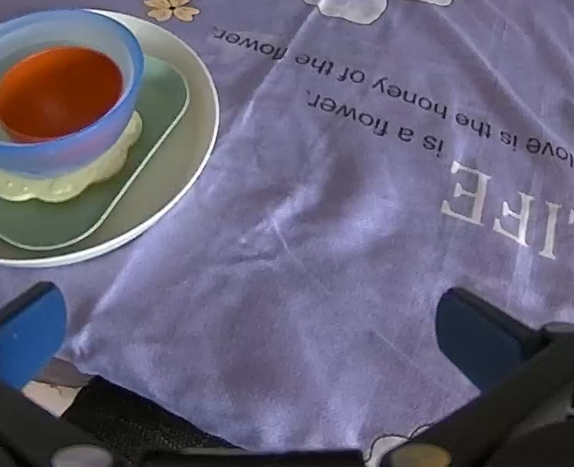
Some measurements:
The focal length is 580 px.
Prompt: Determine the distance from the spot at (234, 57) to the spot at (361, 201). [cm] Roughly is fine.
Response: 13

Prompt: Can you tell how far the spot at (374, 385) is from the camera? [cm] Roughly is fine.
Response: 25

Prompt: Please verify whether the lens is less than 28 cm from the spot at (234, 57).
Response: no

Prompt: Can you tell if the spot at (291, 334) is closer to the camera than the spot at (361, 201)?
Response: yes

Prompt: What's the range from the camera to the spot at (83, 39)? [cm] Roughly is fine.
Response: 28

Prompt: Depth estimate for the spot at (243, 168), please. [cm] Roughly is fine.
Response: 31

